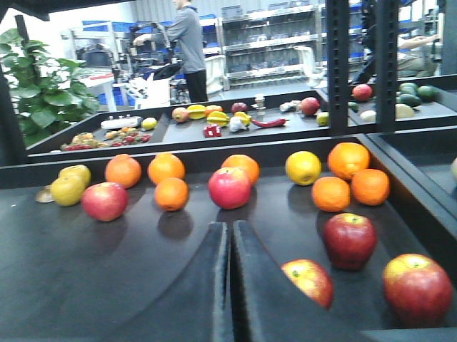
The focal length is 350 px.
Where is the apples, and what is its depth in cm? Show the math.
Pixel: (350, 241)
Edges: (350, 214), (350, 270)
Span in the image = 270 - 214 = 56 px
Actual span ≈ 8.4 cm
Depth = focal length * actual span / span in the image = 350 * 8.4 / 56 = 52.5 cm
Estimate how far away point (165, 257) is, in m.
0.647
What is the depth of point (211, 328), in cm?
6.2
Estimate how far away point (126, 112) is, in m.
1.871
